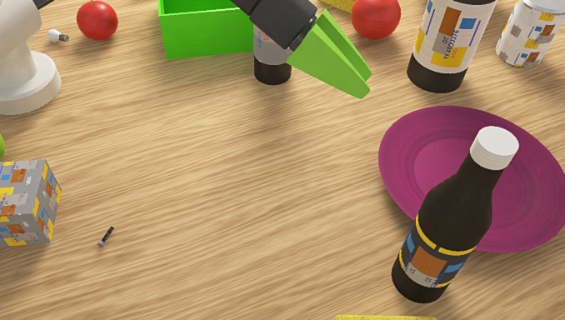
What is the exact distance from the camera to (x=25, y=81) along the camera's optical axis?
666 millimetres

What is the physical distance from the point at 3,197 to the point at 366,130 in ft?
1.536

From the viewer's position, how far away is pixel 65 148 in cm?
63.7

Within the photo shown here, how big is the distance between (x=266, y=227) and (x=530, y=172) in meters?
0.360

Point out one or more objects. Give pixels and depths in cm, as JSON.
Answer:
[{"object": "can", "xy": [532, 26], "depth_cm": 73.2}, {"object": "bulb", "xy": [57, 36], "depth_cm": 77.3}, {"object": "bottle", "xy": [452, 219], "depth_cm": 40.8}]

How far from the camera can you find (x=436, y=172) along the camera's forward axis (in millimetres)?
633

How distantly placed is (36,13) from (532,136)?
70.3 cm

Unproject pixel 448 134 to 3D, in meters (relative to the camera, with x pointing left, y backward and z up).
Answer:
(-0.237, -0.677, 0.036)

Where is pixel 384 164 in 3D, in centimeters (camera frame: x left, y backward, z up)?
(-13.3, -62.0, -0.6)

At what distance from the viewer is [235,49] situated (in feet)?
2.566

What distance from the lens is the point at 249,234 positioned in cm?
56.4

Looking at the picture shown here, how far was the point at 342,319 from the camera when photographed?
0.470 metres

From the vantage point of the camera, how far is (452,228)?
411 mm

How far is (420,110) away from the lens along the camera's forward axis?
0.687m

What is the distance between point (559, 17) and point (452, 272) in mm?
478
